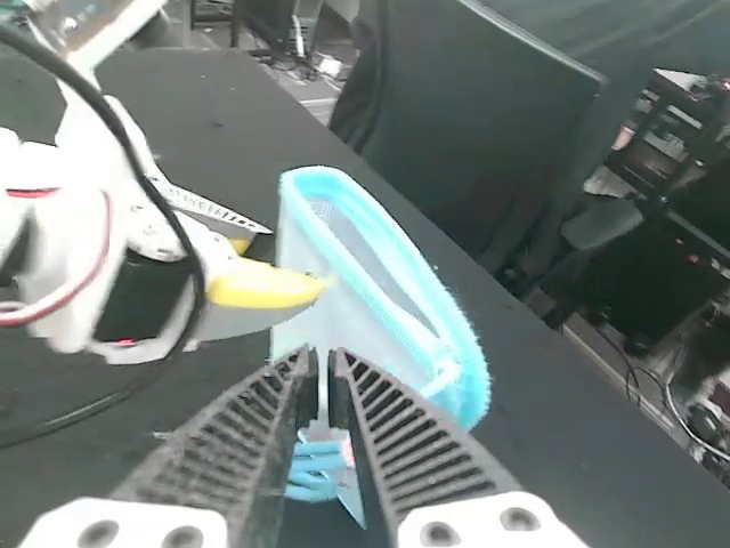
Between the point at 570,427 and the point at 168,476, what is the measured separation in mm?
421

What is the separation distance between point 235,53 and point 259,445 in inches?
27.95

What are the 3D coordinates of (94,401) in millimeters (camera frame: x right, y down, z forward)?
(-173, 87, 341)

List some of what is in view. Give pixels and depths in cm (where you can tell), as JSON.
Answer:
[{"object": "pale fabric", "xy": [366, 274]}, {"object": "blue tassel", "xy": [299, 466]}, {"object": "dark chair", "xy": [479, 127], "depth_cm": 73.3}]

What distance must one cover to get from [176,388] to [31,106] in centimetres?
35.2

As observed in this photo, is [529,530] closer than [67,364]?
Yes

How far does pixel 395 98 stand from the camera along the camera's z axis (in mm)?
803

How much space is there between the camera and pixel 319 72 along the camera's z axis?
2.19 metres

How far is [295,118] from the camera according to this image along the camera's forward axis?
0.64 meters

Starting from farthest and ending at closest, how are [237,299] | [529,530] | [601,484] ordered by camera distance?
1. [601,484]
2. [237,299]
3. [529,530]

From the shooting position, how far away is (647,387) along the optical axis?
1.47 metres

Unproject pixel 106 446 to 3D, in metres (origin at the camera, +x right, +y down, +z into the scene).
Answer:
(-0.158, 0.111, 0.325)

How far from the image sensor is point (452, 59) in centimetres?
71.9

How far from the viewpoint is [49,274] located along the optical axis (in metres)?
0.17

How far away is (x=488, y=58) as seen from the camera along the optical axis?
685mm

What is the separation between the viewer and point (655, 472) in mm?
432

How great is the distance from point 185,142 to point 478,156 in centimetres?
41.4

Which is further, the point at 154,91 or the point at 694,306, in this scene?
the point at 694,306
